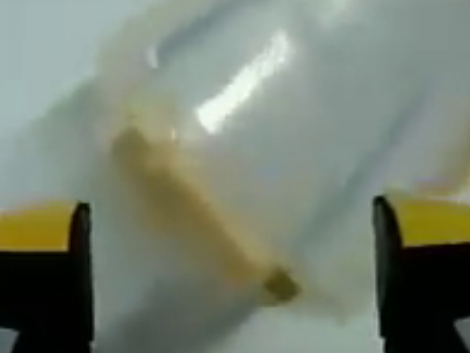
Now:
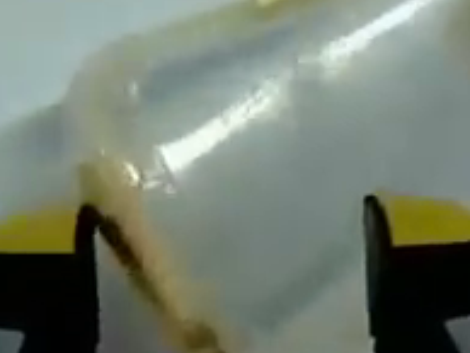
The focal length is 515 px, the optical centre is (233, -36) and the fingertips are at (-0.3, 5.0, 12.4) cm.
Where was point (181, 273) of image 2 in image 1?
[227, 211]
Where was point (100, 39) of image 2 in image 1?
[114, 17]
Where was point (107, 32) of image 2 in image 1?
[117, 9]
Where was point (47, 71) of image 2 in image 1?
[67, 54]
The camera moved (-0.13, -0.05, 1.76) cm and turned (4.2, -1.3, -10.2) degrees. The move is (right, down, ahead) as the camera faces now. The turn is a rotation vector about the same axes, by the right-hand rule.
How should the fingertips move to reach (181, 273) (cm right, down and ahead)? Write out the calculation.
Match in image 1: (227, 211)
Lens distortion: too large to triangulate
Estimated depth ≈ 9.5 cm
Right of the camera ≈ -1.1 cm
Down from the camera ≈ 6.6 cm
From the fingertips = (right, down, depth) − fingertips = (-1.1, 6.6, 9.5) − (-0.3, 5.0, 12.4) = (-0.8, 1.6, -2.9) cm
Between the fingers? maybe
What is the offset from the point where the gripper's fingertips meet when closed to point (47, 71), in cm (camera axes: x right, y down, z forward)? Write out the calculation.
Match in image 1: (67, 54)
Lens distortion: too large to triangulate
Estimated depth ≈ 17.8 cm
Right of the camera ≈ -6.9 cm
Down from the camera ≈ 3.9 cm
From the fingertips = (right, down, depth) − fingertips = (-6.9, 3.9, 17.8) − (-0.3, 5.0, 12.4) = (-6.6, -1.1, 5.4) cm
Between the fingers? no
